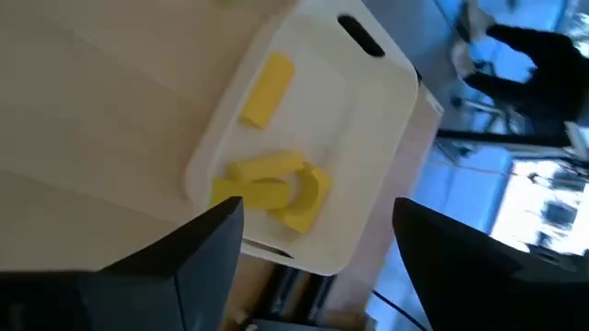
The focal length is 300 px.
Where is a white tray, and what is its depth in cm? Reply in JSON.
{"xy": [340, 119], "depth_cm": 32.4}
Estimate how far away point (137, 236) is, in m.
0.23
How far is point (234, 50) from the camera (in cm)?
25.6
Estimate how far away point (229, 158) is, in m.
0.26
